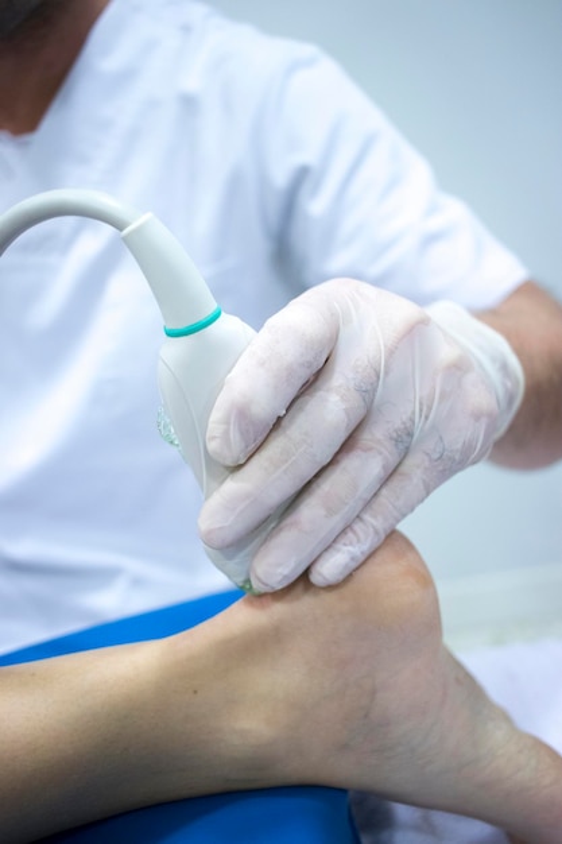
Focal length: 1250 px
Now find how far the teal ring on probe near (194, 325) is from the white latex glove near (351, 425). 8.9cm.
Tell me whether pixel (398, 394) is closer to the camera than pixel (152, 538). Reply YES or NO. YES.
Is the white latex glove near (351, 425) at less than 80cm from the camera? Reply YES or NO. YES.
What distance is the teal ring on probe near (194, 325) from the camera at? 48.7cm.
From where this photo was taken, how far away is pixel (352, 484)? 53.8cm.
